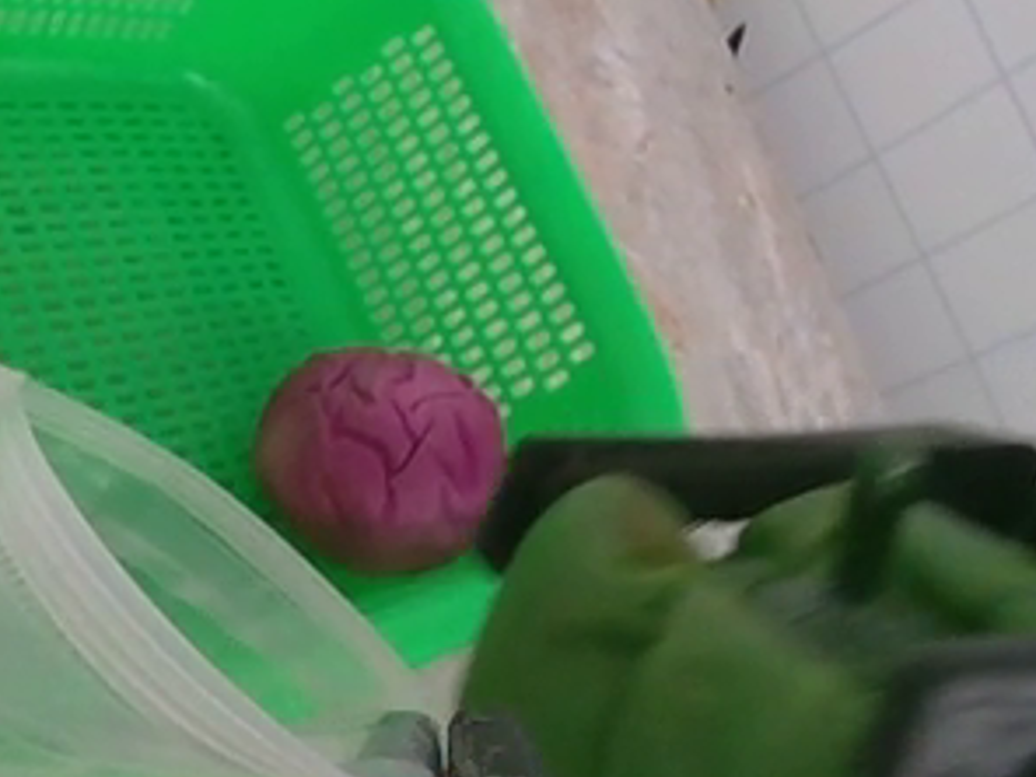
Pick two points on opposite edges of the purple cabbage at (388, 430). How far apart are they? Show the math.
Real size ≈ 6.7 cm
Opposite edges: (333, 563), (419, 356)
Size in pixels = √((419 - 333)² + (563 - 356)²) = 224 px
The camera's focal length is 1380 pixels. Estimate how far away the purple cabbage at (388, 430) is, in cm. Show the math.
Depth = focal length · real size / size in pixels = 1380 · 6.7 / 224 = 41.3 cm
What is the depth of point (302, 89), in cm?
49.7
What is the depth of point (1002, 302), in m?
0.787
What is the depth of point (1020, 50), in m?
0.783
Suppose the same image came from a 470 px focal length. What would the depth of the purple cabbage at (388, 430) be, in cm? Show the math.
Depth = focal length · real size / size in pixels = 470 · 6.7 / 224 = 14.1 cm
